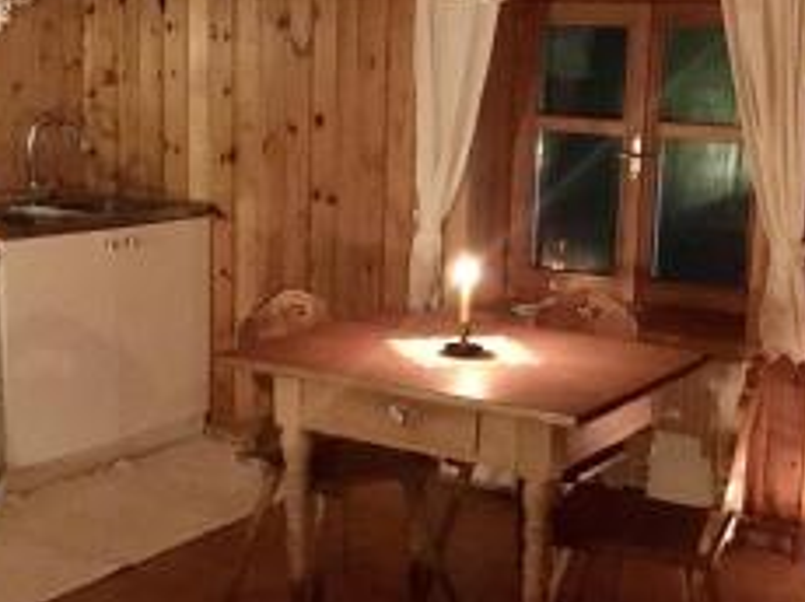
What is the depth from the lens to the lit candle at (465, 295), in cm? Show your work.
Opposite edges: (466, 250), (466, 338)
True span across the line of sight ≈ 21.4 cm
Span in the image = 338 - 250 = 88 px
Focal length ≈ 1380 px
Depth = focal length * true span / span in the image = 1380 * 21.4 / 88 = 335.6 cm
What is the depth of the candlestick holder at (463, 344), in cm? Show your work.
Opposite edges: (439, 352), (493, 352)
True span across the line of sight ≈ 13.3 cm
Span in the image = 493 - 439 = 54 px
Depth = focal length * true span / span in the image = 1380 * 13.3 / 54 = 339.9 cm
